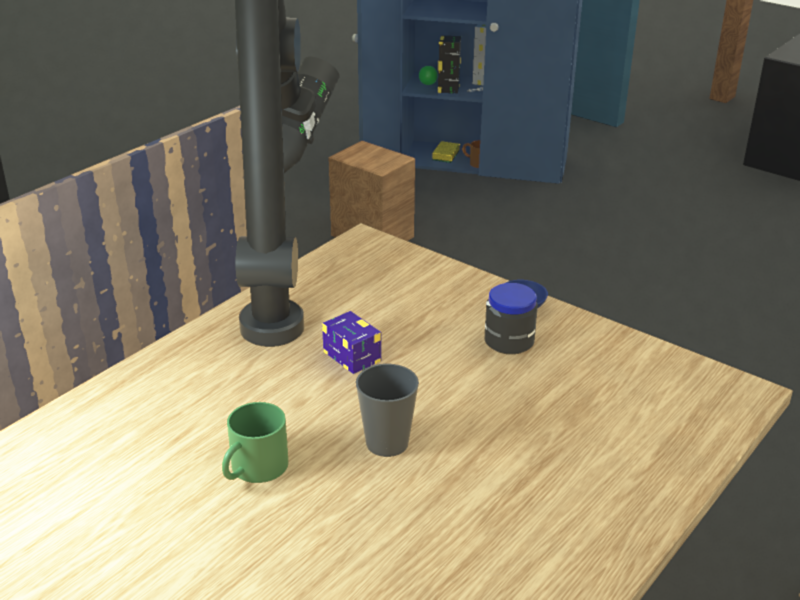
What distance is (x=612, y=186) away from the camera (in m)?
3.684

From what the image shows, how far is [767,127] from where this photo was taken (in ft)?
12.192

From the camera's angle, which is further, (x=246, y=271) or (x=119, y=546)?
(x=246, y=271)

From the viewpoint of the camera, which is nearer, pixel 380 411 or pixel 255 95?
pixel 380 411

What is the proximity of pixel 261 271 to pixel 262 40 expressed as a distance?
36.4 cm

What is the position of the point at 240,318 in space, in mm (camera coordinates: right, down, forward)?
(-268, 31, 1757)

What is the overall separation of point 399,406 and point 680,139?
2.900m

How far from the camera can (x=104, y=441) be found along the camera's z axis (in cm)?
153.9

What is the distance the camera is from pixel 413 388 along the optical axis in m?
1.501

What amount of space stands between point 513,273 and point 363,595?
6.474 feet

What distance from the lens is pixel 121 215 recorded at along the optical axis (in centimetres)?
202.2

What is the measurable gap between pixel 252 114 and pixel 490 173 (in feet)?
7.280

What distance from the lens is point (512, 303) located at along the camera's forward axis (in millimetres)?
1688

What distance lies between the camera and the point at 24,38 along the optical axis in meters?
4.992

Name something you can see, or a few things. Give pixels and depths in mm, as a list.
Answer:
- cup (387, 415): 1460 mm
- mug (256, 451): 1435 mm

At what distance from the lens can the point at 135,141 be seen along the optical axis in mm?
3987

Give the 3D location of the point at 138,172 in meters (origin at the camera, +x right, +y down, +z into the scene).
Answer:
(-0.505, -0.246, 2.019)

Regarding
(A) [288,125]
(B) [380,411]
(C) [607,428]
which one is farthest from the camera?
(A) [288,125]
